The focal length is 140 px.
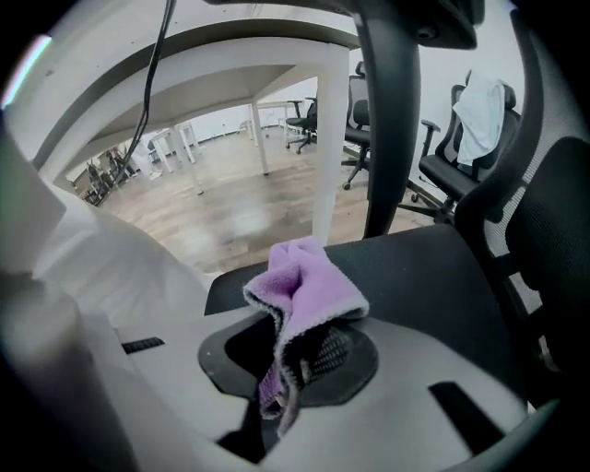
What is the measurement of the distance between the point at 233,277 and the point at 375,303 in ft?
0.477

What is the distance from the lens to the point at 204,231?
86.5cm

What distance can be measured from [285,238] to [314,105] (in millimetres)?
1948

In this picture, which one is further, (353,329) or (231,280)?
(231,280)

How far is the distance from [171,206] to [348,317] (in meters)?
1.674

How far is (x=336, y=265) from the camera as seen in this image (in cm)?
13.7

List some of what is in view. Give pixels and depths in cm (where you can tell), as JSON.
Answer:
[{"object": "white table leg", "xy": [331, 147], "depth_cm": 30.6}, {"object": "seat", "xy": [424, 266]}, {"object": "cloth", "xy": [304, 281]}]

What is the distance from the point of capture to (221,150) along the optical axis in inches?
90.99

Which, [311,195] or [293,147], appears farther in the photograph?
[293,147]

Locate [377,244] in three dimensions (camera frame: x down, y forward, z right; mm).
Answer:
(12, 150, 97)

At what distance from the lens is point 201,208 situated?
1048mm

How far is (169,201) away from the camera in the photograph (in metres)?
1.206

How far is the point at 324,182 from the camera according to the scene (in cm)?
37.9

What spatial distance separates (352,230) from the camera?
2.643 ft

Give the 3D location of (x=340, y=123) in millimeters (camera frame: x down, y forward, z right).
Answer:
(-257, 263, 106)

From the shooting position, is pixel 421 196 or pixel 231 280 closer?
pixel 231 280

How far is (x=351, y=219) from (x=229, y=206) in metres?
0.904

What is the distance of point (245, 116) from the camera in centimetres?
348.6
